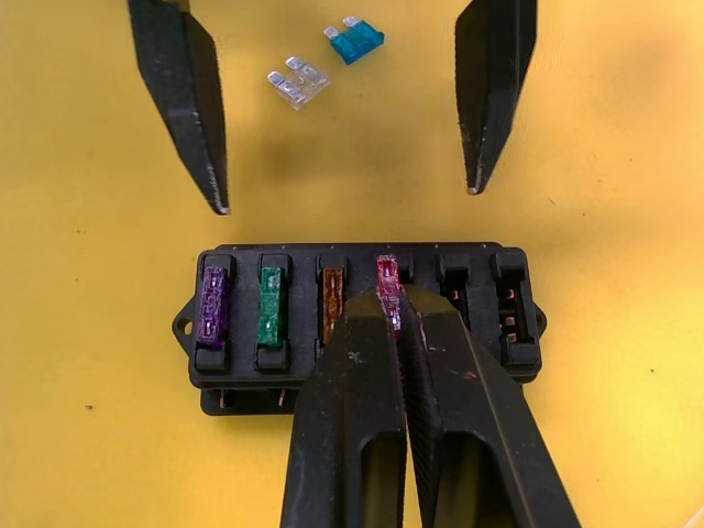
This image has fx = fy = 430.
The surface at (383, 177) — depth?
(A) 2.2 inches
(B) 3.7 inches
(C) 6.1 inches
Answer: (C) 6.1 inches
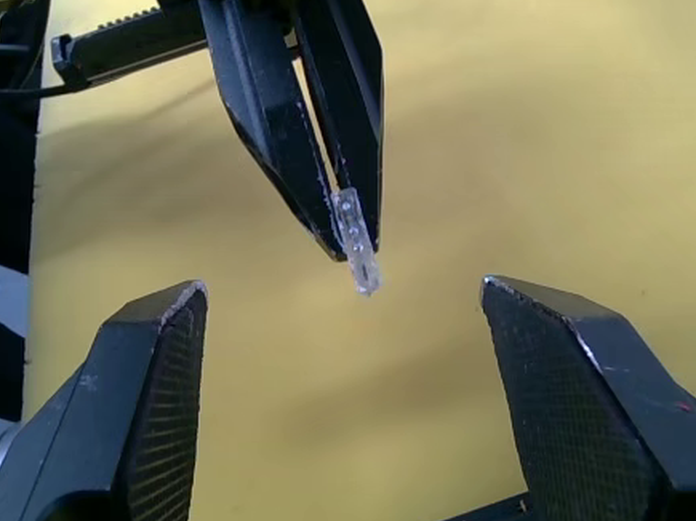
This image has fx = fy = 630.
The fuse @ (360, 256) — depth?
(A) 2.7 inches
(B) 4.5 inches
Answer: (B) 4.5 inches
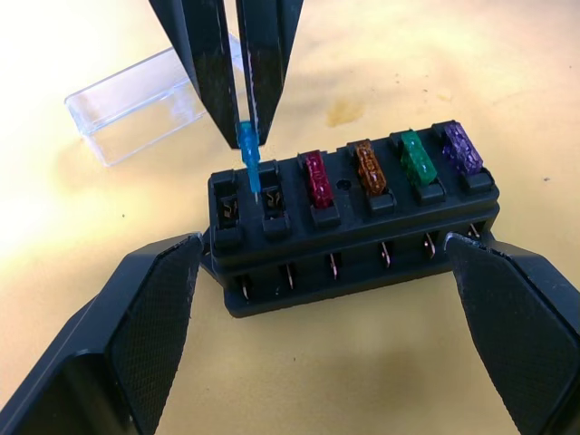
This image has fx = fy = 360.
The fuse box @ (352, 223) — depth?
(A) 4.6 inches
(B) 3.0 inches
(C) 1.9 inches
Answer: (A) 4.6 inches
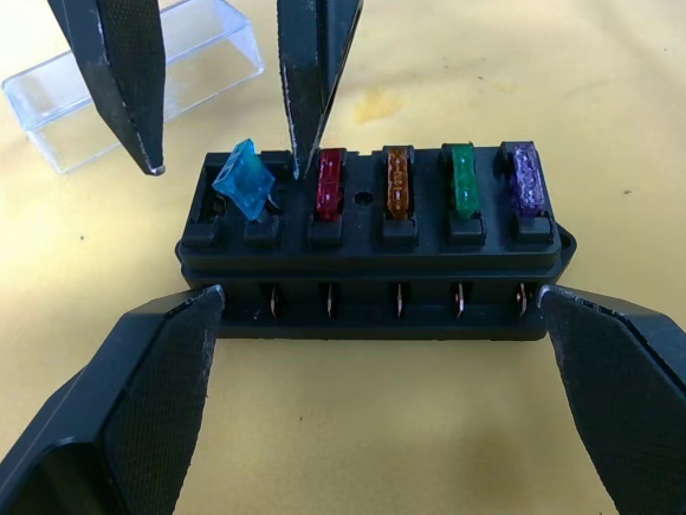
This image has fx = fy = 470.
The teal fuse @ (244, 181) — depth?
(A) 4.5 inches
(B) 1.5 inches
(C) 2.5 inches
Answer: (A) 4.5 inches
